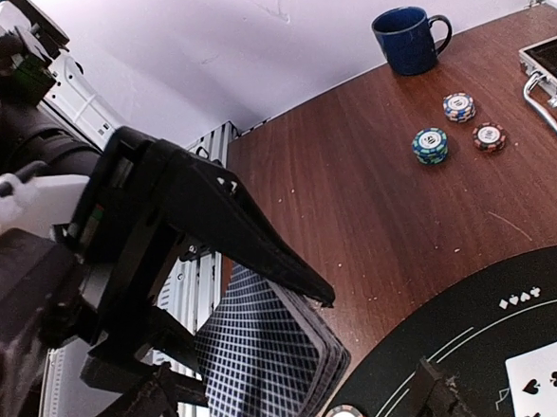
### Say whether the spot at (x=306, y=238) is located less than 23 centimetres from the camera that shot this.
nope

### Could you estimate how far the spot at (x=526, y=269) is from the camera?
22.6 centimetres

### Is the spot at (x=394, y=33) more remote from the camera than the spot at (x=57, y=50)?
yep

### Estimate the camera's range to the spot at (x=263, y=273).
11.5 centimetres

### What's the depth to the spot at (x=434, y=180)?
33.3 centimetres

